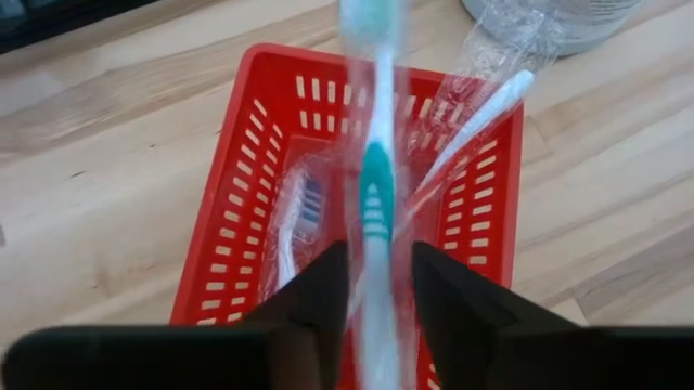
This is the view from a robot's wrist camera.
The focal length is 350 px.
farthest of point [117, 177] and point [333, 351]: Point [117, 177].
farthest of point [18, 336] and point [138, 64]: Point [138, 64].
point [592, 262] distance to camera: 183 millimeters.
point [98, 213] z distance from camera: 181 millimeters.
